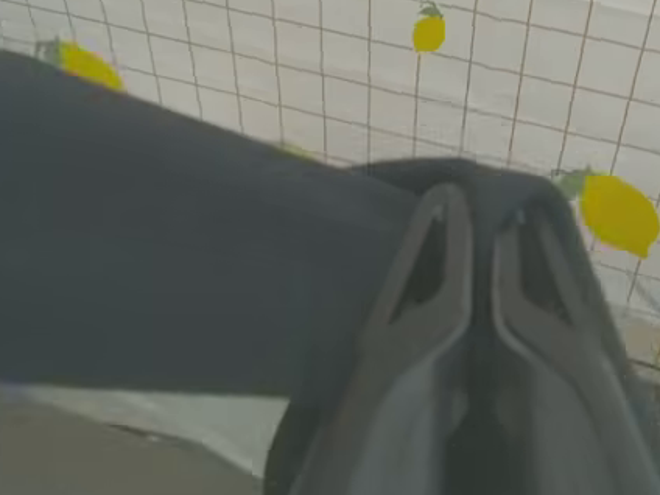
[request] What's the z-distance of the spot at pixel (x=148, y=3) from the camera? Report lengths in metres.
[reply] Looks like 0.795 metres.
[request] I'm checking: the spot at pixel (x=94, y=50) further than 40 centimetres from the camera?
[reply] Yep
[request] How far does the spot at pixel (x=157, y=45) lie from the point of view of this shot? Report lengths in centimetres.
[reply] The spot at pixel (x=157, y=45) sits about 82.8 centimetres away.
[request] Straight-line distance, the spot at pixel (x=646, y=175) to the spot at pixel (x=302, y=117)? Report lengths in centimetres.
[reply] Around 35.5 centimetres.
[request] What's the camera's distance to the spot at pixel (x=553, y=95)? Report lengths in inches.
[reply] Close to 26.0 inches.
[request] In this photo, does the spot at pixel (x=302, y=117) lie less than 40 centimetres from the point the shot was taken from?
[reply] Nope
